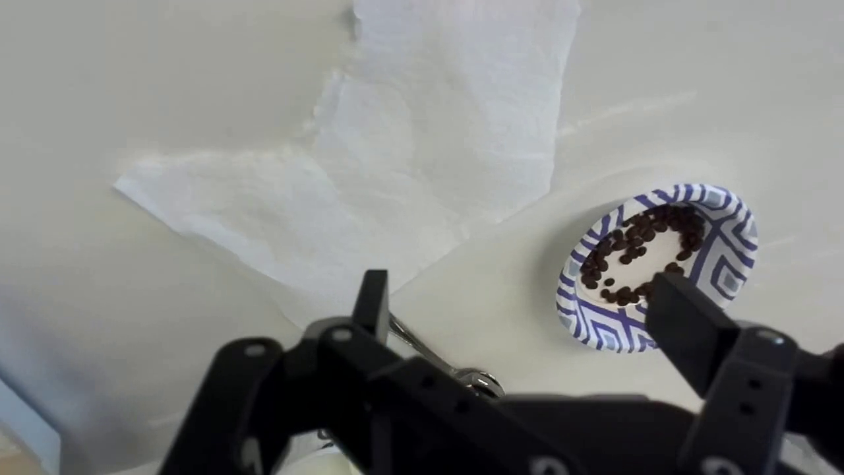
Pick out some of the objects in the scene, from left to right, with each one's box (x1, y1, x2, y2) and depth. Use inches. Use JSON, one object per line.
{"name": "white paper towel", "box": [115, 0, 580, 327], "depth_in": 11.9}
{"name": "blue patterned paper bowl", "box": [557, 184, 758, 353], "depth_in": 14.1}

